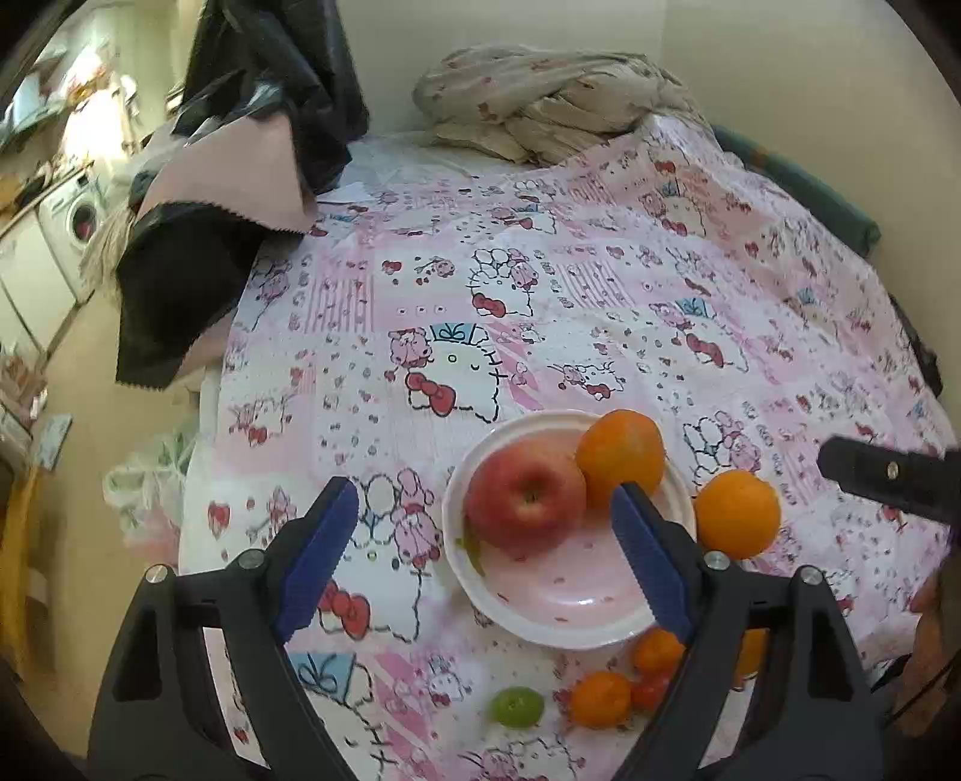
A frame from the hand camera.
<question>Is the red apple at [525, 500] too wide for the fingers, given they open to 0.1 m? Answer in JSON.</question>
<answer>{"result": false}</answer>
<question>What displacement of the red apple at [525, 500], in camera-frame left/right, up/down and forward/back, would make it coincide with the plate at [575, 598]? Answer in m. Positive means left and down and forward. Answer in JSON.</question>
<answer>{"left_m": -0.042, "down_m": 0.086, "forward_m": 0.014}</answer>
